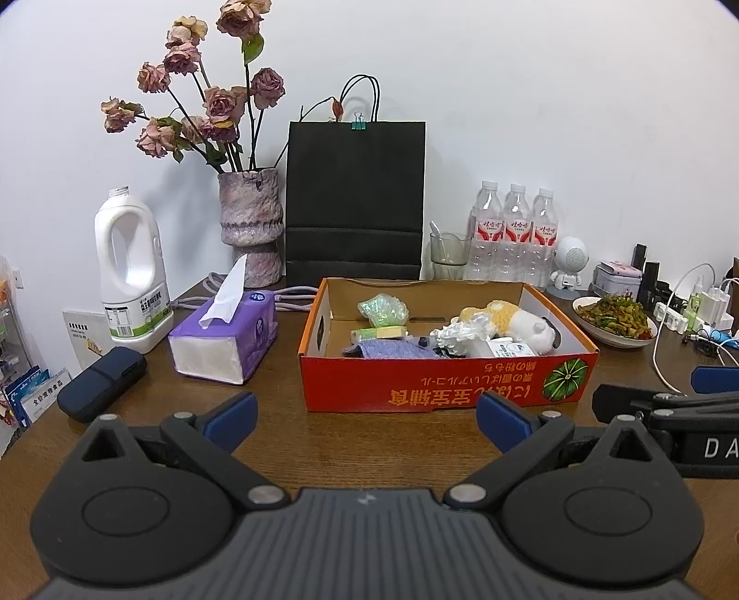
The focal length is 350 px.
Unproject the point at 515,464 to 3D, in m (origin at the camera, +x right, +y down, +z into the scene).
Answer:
(0.034, 0.035, 0.069)

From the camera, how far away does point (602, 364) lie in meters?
0.430

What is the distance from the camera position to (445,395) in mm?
345

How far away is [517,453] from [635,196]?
881 millimetres

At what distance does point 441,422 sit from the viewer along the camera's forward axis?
343mm

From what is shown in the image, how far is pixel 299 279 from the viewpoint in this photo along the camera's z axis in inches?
25.86

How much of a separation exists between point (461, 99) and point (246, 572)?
0.766m

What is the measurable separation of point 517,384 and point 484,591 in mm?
341

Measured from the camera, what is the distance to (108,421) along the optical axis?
0.242ft

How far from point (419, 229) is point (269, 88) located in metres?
0.366

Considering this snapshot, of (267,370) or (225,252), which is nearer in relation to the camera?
(267,370)

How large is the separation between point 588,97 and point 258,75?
0.690 m

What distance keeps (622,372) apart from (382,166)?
1.733 ft

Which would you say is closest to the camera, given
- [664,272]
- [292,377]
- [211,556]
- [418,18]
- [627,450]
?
[211,556]

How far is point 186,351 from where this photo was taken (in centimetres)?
37.8

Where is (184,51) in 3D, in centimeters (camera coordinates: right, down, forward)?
(-29.0, -40.7, 37.0)

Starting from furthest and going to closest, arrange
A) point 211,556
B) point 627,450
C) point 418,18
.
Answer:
1. point 418,18
2. point 627,450
3. point 211,556

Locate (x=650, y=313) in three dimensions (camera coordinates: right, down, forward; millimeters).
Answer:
(658, 8, 605)

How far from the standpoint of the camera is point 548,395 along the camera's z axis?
35.1 centimetres

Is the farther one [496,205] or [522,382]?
[496,205]

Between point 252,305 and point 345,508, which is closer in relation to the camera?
point 345,508

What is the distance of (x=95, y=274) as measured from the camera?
847 mm

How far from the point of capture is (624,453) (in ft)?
0.239
